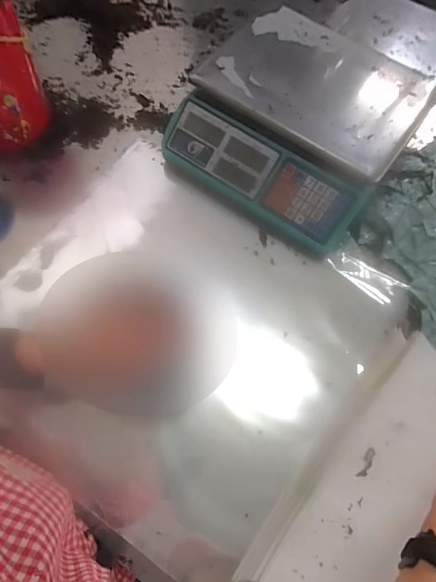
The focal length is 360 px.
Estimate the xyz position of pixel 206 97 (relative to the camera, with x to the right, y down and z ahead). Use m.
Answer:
(-0.019, -0.287, 0.586)

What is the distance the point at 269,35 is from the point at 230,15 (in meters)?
0.24

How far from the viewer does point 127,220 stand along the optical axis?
23.48 inches

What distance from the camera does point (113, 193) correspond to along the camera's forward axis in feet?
2.00

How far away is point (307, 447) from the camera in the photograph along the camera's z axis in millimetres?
449

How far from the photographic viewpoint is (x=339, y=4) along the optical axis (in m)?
0.84

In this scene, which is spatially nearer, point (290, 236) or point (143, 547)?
point (143, 547)

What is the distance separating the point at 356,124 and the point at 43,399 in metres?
0.58

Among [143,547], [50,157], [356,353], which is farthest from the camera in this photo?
[50,157]

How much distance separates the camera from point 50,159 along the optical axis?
2.103 feet

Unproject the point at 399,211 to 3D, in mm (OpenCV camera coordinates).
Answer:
(286, -120, 599)

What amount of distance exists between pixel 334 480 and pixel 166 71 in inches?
29.59

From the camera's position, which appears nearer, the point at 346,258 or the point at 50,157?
the point at 346,258

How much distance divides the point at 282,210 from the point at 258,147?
99 millimetres

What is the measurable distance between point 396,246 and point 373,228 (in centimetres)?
4.7

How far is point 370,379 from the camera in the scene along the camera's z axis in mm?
488

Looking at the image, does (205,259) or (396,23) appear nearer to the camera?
(205,259)

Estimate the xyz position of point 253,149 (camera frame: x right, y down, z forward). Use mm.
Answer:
(52, -207, 576)

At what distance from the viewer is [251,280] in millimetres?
565

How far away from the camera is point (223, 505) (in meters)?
0.42

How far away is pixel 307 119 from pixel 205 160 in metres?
0.16

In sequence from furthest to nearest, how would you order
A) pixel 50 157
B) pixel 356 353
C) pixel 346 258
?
pixel 50 157 → pixel 346 258 → pixel 356 353

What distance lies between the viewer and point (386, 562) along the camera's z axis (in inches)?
15.24
